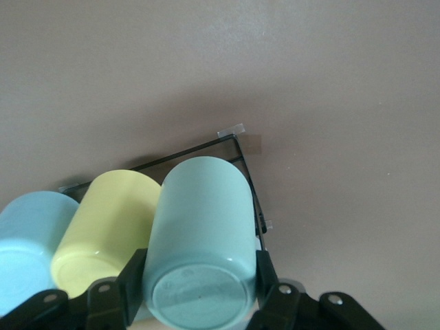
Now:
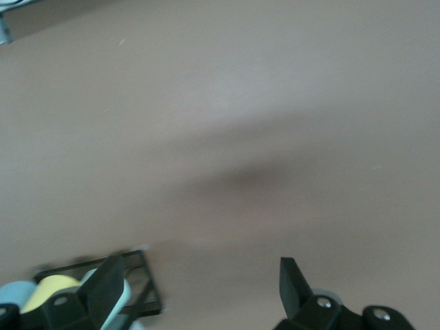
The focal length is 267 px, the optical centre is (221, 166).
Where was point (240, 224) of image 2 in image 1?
[406, 70]
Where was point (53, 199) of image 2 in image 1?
[75, 51]
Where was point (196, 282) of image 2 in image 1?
[321, 180]
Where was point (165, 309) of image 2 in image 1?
[269, 226]
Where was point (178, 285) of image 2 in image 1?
[291, 187]
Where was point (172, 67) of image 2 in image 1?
out of view
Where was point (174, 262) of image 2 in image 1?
[288, 150]
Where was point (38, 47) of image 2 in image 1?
out of view
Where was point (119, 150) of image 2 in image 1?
out of view
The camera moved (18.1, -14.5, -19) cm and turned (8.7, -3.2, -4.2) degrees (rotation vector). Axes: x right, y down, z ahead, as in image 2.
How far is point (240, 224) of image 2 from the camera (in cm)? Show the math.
In image 1: (406, 70)
Lens distortion: small
With the camera's turn undone = (406, 70) rotated by (-8.7, 3.2, 4.2) degrees = (426, 125)
Parallax in x = 426 - 240 = 186 px
Pixels from centre = 426 - 221 = 205 px
Depth = (focal length · move right - pixels from centre · move ahead) / parallax = (267 · 18.1 - 205 · (-19)) / 186 = (4832.7 - (-3895)) / 186 = 8727.7 / 186 = 46.9 cm
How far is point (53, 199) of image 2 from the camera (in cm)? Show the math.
In image 1: (75, 51)
Lens distortion: small
With the camera's turn undone = (75, 51) rotated by (-8.7, 3.2, 4.2) degrees = (107, 90)
Parallax in y = 90 - 199 = -109 px
Pixels from centre = 90 - 166 = -76 px
Depth = (focal length · move down - pixels from centre · move ahead) / parallax = (267 · (-14.5) - (-76) · (-19)) / (-109) = (-3871.5 - 1444) / (-109) = -5315.5 / (-109) = 48.8 cm
